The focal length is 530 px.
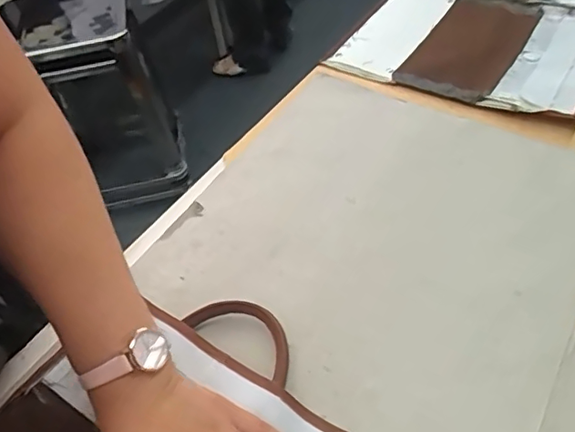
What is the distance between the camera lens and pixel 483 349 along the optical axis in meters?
0.416

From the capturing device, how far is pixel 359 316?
44.9 centimetres

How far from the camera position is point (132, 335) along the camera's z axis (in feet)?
1.139

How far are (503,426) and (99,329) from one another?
29.0 cm

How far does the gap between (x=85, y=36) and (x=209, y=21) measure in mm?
746

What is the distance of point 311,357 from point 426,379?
0.091 meters

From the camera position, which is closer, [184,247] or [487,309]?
[487,309]

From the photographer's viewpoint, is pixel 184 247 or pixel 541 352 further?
pixel 184 247

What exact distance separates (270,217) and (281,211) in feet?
0.044

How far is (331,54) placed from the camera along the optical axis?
28.44 inches

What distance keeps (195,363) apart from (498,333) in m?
0.247

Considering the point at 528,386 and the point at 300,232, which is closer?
the point at 528,386

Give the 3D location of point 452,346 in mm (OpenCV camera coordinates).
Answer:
(135, 107, 423)

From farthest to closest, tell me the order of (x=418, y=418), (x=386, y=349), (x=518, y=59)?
(x=518, y=59) > (x=386, y=349) > (x=418, y=418)

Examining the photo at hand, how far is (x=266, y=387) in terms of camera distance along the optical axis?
0.390 metres

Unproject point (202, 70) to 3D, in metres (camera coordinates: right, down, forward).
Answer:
(-0.334, -0.570, 2.124)

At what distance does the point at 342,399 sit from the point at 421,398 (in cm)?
6.1

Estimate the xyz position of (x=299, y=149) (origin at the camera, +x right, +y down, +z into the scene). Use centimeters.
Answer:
(1.3, -7.4, 59.5)

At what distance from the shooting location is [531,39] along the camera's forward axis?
0.697 m

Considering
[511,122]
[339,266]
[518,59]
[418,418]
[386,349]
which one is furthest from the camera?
[518,59]

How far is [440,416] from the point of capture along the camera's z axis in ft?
1.256

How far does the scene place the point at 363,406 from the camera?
0.390 m

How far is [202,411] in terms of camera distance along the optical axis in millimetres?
354
